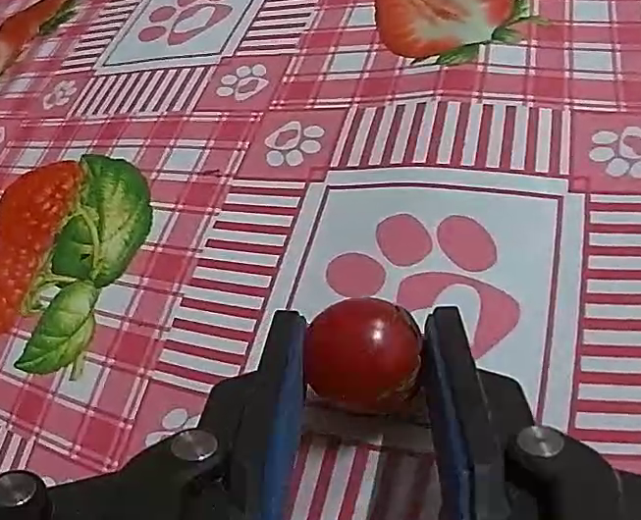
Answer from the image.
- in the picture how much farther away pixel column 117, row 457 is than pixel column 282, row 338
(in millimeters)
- 31 mm
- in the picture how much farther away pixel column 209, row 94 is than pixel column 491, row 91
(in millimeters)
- 40 mm
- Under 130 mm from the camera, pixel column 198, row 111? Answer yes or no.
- No
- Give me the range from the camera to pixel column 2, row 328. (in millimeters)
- 178 mm
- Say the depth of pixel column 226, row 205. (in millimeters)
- 176 mm
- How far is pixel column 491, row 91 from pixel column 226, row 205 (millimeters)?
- 85 mm
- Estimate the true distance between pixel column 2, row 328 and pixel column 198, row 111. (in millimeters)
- 101 mm
